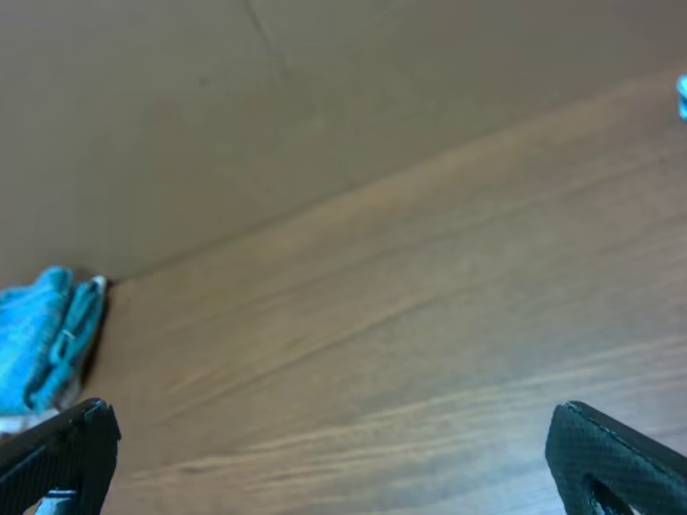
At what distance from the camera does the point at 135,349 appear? Judging by eye, the point at 135,349 is 69.9 centimetres from the camera.
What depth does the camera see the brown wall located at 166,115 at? The depth at the brown wall located at 166,115 is 61.9 centimetres.
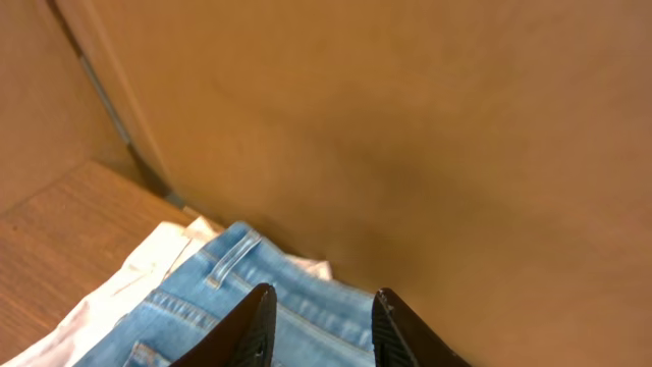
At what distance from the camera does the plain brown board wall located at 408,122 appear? Judging by eye, the plain brown board wall located at 408,122 is 17.0 centimetres from the camera.
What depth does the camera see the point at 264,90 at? The depth at the point at 264,90 is 21.0 centimetres.
